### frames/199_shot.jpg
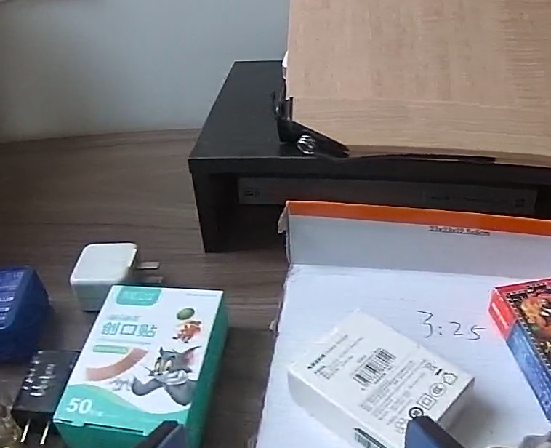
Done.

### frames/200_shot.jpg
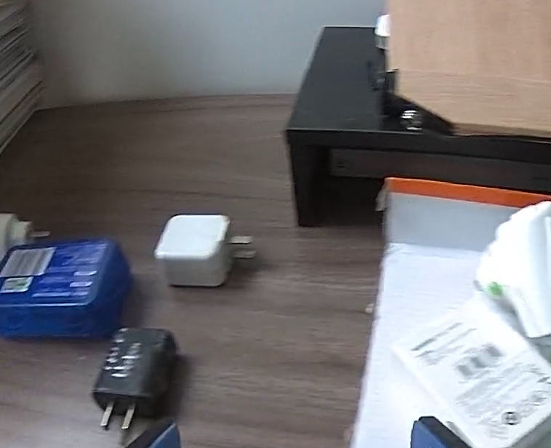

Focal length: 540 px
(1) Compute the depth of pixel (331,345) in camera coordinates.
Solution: Maybe 288 millimetres.
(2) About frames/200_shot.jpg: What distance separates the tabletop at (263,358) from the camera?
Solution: Maybe 287 millimetres.
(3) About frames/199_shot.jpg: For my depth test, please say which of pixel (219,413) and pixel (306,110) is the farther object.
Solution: Pixel (306,110), by depth.
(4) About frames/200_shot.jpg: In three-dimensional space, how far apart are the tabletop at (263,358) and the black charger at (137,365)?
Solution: Close to 68 millimetres.
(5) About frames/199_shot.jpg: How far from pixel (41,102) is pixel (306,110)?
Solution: Looks like 376 millimetres.
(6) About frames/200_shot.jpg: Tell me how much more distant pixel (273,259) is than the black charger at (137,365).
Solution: Pixel (273,259) is 82 millimetres farther back.
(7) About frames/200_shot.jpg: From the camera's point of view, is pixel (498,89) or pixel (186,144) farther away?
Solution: I think pixel (186,144).
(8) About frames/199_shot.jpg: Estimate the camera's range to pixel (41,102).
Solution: About 562 millimetres from the camera.
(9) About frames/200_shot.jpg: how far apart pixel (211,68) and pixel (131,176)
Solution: Straight line: 163 millimetres.
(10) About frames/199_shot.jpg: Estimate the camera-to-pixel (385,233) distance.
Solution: Close to 339 millimetres.
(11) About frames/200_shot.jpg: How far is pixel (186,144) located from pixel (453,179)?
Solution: Straight line: 233 millimetres.
